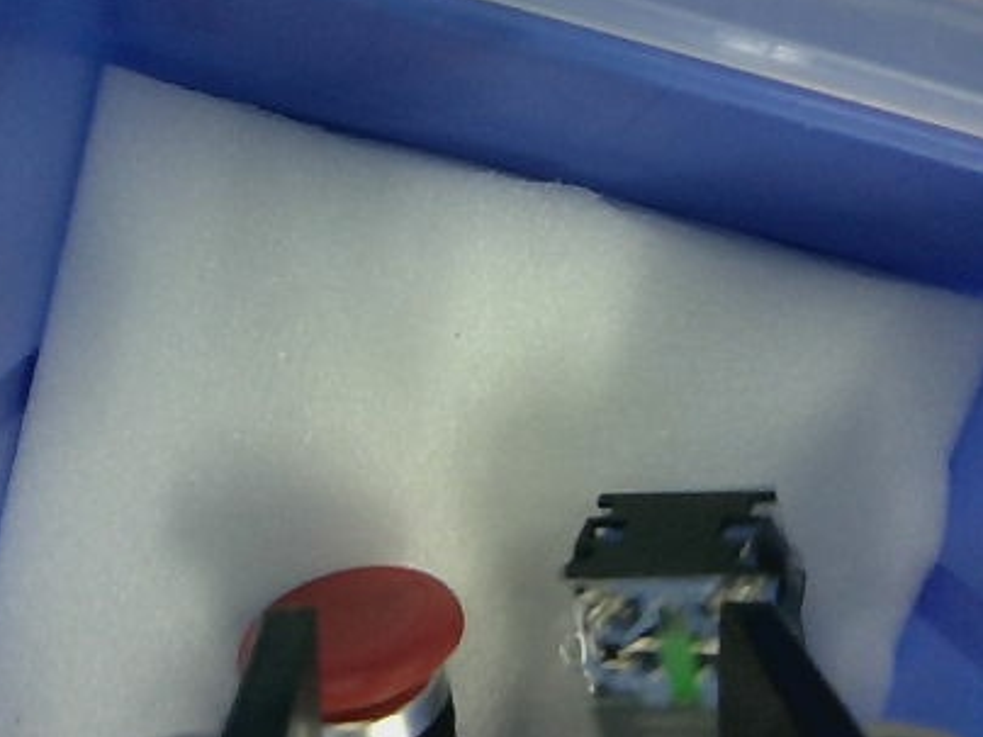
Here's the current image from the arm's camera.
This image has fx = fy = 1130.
<question>How far away is the foam from the hand's fingertips, in centimeters? Reply in plain English.</question>
<answer>Approximately 6.6 centimeters.</answer>
<question>Euclidean distance, fingertips → the red button, in centimeters? Reply in plain English.</question>
<answer>3.4 centimeters away.</answer>
